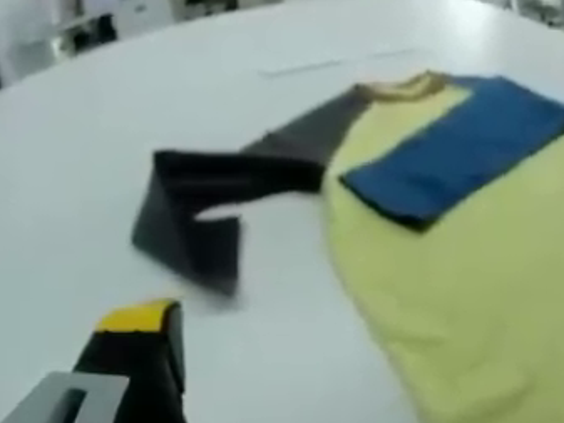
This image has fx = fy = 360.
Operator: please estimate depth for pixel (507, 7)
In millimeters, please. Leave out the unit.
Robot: 1958
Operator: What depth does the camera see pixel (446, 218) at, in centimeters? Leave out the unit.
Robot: 26.1
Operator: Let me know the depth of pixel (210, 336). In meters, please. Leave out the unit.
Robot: 0.229
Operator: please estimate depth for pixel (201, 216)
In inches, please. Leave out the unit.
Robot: 12.4
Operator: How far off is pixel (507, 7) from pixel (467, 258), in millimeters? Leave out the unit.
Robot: 2784
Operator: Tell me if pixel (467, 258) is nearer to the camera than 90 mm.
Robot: no
